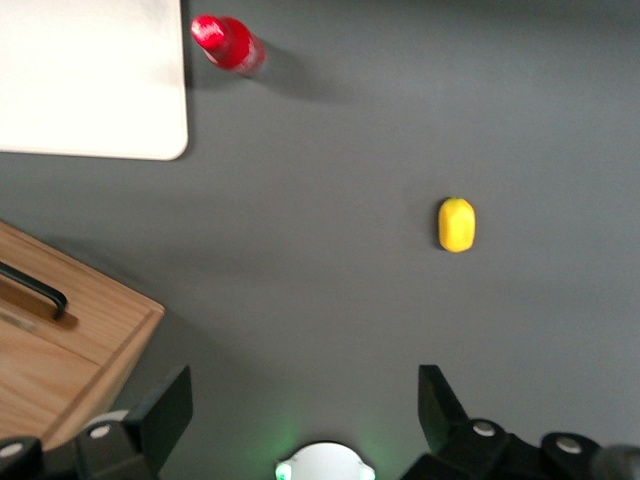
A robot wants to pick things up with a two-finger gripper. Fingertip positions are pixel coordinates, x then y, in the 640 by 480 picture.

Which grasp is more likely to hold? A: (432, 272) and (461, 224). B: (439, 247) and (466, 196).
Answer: B

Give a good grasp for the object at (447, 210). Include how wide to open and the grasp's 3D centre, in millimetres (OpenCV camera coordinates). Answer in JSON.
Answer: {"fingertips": [[424, 222], [480, 223]], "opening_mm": 85, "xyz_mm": [190, -26, 571]}

